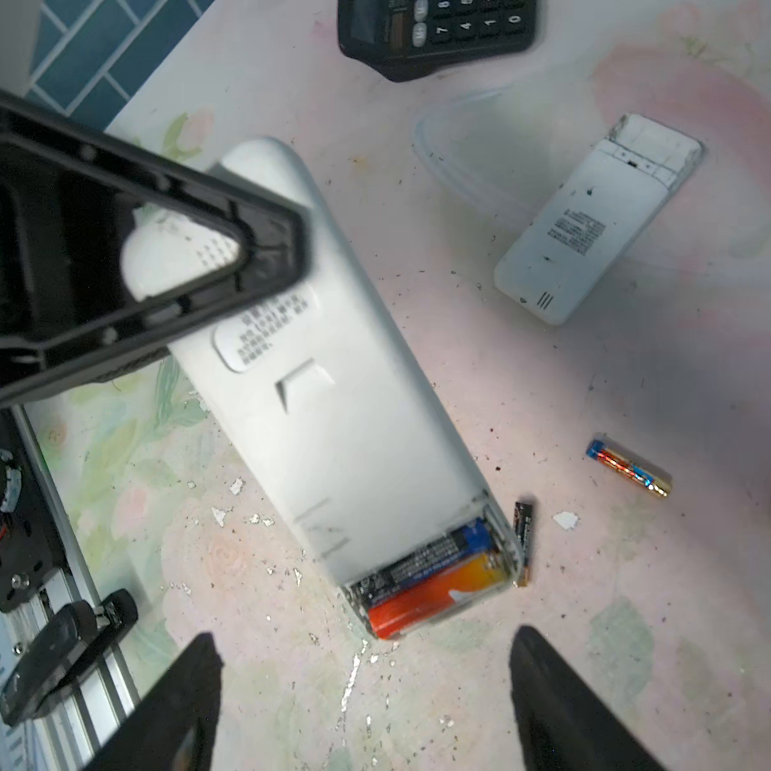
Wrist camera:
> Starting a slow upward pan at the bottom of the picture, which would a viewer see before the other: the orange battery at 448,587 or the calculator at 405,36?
The orange battery
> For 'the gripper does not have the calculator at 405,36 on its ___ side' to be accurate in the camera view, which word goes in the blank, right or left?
Left
